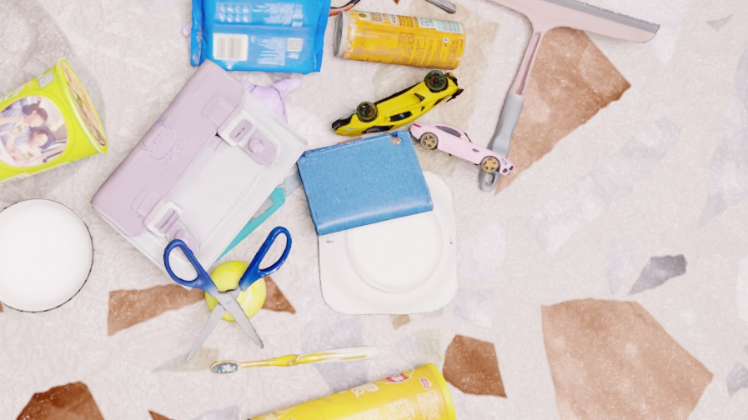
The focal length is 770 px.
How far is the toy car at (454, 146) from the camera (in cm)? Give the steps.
Endpoints: (409, 126), (513, 167)
True size: about 12.6 cm
Size in pixels = sqrt((513 - 409)^2 + (167 - 126)^2) = 112 px
Distance from the camera = focal length * true size / size in pixels = 770 * 12.6 / 112 = 86.6 cm
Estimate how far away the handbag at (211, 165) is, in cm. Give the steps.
Endpoints: (259, 101), (137, 248)
True size: about 20.0 cm
Size in pixels = sqrt((259 - 137)^2 + (248 - 101)^2) = 191 px
Distance from the camera = focal length * true size / size in pixels = 770 * 20.0 / 191 = 80.6 cm
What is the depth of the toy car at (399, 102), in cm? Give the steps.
Endpoints: (335, 134), (456, 79)
True size: about 15.2 cm
Size in pixels = sqrt((456 - 335)^2 + (134 - 79)^2) = 133 px
Distance from the camera = focal length * true size / size in pixels = 770 * 15.2 / 133 = 88.0 cm
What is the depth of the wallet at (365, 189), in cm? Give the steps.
Endpoints: (306, 196), (421, 168)
True size: about 13.1 cm
Size in pixels = sqrt((421 - 306)^2 + (196 - 168)^2) = 118 px
Distance from the camera = focal length * true size / size in pixels = 770 * 13.1 / 118 = 85.5 cm
